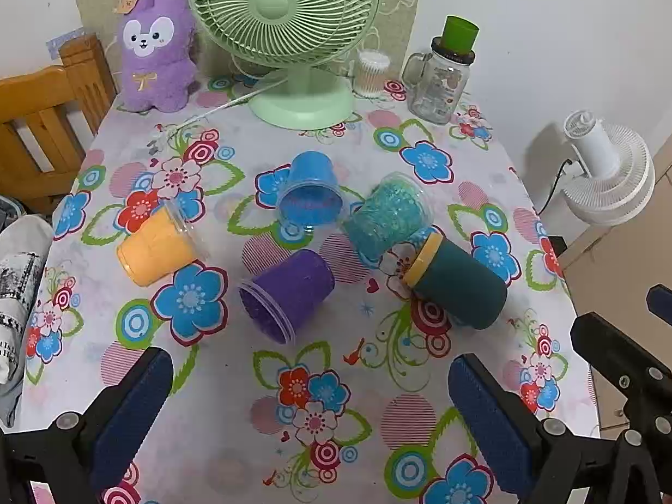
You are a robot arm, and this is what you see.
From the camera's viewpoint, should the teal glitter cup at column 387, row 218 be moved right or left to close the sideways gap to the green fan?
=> left
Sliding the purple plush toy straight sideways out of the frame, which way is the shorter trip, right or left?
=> left
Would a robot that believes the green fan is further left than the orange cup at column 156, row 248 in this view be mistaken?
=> yes
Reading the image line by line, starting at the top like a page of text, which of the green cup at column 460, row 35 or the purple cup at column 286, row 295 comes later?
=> the purple cup
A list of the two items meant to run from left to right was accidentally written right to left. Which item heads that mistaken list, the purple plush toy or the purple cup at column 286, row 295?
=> the purple cup
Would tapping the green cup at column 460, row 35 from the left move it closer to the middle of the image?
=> no
